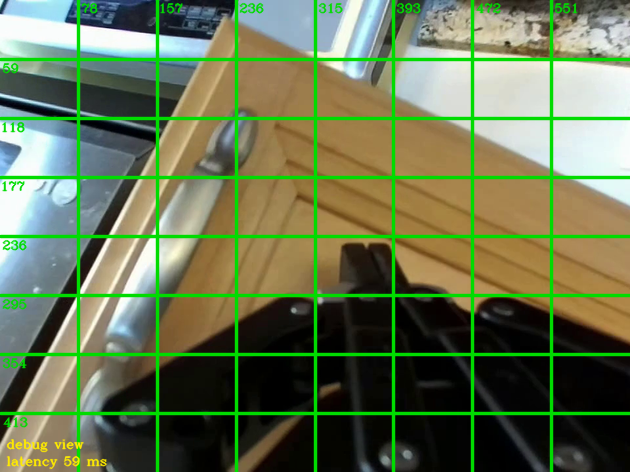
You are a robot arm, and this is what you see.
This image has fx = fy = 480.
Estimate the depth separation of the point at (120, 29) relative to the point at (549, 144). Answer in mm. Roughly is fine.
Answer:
106 mm.
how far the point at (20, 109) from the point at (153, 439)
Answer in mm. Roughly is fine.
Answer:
342 mm.
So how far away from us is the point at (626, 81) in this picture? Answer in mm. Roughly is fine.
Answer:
657 mm.
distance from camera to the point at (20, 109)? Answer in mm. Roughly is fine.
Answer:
336 mm.
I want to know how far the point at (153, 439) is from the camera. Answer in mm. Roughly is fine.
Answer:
80 mm.
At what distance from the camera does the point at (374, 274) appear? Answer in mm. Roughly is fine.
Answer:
145 mm.
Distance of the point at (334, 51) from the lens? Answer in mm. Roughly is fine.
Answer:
616 mm.
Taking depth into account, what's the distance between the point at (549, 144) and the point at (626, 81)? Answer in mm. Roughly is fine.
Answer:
129 mm.
